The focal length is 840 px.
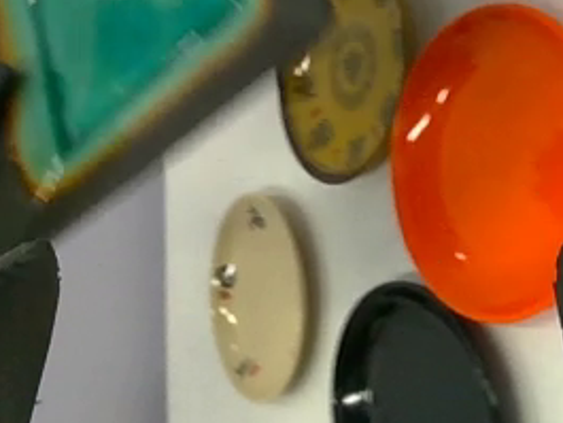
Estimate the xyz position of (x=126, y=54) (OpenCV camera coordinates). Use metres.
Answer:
(-0.058, -0.059, 0.313)

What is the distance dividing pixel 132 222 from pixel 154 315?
0.097 meters

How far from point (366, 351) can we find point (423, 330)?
5.4 centimetres

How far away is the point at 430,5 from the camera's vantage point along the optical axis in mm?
451

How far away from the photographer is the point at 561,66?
1.174ft

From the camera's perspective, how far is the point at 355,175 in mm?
496

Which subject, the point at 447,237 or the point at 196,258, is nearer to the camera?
the point at 447,237

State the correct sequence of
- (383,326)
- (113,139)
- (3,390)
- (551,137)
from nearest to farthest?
1. (3,390)
2. (113,139)
3. (551,137)
4. (383,326)

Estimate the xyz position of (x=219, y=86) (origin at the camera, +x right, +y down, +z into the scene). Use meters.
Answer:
(-0.020, -0.042, 0.278)

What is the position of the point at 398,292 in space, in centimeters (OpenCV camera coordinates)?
(6.3, 4.3, 45.6)

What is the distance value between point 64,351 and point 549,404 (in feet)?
1.825

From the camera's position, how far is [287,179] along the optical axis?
598 mm

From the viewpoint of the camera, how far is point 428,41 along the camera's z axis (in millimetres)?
452

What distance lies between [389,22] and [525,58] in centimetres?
11.5

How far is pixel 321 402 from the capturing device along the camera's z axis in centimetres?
55.9

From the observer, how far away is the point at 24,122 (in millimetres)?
365

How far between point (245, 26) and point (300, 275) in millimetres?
311

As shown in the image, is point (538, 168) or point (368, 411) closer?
point (538, 168)

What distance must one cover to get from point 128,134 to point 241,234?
0.344 m

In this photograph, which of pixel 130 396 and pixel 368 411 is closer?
pixel 368 411

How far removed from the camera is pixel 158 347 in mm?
861

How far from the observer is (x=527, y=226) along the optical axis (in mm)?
383

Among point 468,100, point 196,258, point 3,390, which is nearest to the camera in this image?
point 3,390
